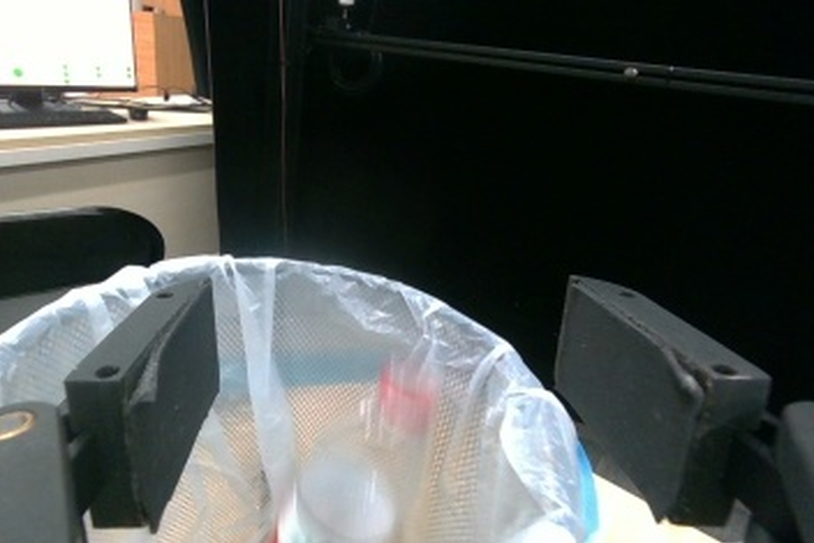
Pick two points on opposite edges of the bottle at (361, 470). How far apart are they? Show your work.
True size ≈ 7.4 cm
Opposite edges: (315, 449), (418, 496)
Size in the image = √((418 − 315)² + (496 − 449)²) = 113 px
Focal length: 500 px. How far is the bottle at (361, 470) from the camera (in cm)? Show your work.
Distance = focal length × true size / size in the image = 500 × 7.4 / 113 = 32.7 cm
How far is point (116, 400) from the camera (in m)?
0.066
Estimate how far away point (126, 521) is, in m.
0.071
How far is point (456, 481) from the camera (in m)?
0.261
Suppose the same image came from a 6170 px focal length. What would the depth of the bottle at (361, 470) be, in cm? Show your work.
Distance = focal length × true size / size in the image = 6170 × 7.4 / 113 = 404.1 cm
